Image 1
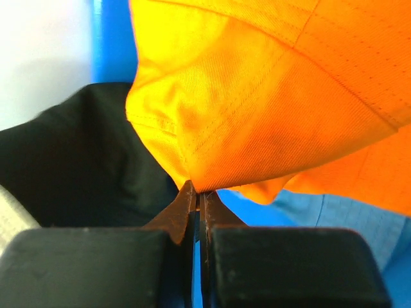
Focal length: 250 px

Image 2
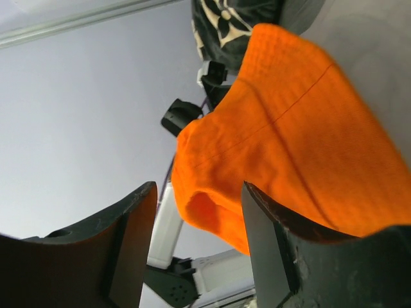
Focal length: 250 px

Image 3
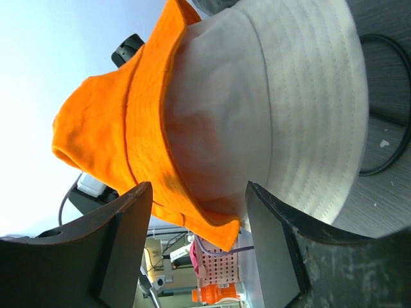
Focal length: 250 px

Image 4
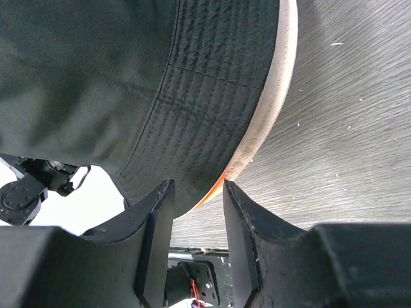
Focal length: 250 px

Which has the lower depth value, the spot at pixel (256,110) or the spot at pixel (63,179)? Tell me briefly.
Closer: the spot at pixel (256,110)
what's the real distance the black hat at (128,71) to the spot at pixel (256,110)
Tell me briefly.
Approximately 74 mm.
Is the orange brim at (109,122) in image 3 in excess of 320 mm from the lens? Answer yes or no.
No.
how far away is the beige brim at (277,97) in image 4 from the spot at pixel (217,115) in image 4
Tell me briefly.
Straight line: 34 mm.
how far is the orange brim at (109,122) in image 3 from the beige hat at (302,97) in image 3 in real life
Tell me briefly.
Around 135 mm.
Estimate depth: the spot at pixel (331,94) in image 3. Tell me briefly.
Depth: 153 mm.
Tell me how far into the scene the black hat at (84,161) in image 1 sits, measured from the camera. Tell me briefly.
Close to 198 mm.
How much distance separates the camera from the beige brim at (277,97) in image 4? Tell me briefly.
136 mm.
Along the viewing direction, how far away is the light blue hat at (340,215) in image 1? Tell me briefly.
213 mm or so.
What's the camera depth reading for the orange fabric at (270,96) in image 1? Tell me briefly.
Somewhere near 124 mm.
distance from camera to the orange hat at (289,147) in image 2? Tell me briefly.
About 177 mm.
